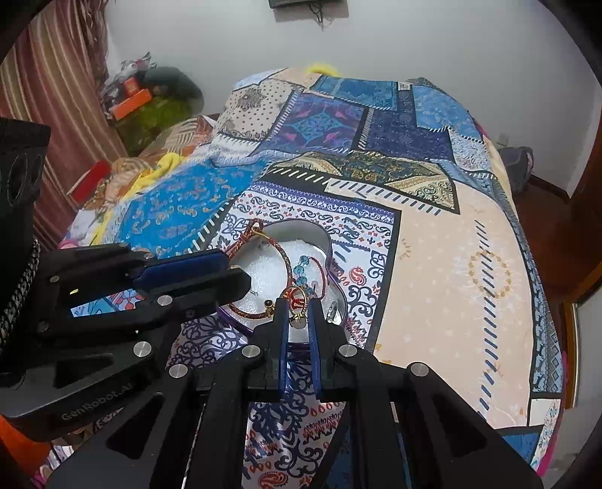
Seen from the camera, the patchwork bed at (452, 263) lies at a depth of 177 millimeters.
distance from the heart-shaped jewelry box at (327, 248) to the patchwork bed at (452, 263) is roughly 122 millimeters
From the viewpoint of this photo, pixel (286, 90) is 519 millimeters away.
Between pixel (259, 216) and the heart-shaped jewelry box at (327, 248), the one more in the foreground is the heart-shaped jewelry box at (327, 248).
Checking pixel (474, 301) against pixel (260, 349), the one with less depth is pixel (260, 349).
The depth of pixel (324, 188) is 248 millimeters.
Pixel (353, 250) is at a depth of 197 millimeters.
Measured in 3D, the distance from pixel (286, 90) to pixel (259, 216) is 488 millimeters.
